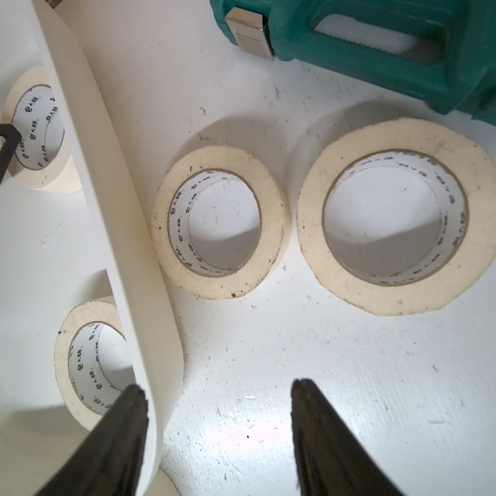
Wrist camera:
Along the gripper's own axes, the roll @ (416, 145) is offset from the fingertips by 12.4 centimetres right, 6.2 centimetres up and 11.7 centimetres forward.
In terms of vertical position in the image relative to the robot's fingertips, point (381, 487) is further down.
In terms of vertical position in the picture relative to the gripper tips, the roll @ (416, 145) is further up.
